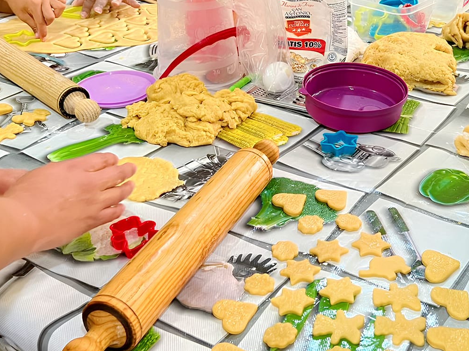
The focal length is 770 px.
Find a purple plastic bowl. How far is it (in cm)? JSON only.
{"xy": [354, 97], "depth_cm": 109.0}
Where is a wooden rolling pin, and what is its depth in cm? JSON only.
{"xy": [167, 261], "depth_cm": 75.3}
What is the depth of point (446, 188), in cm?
92.2
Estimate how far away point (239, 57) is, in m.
1.131
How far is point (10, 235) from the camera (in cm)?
71.3
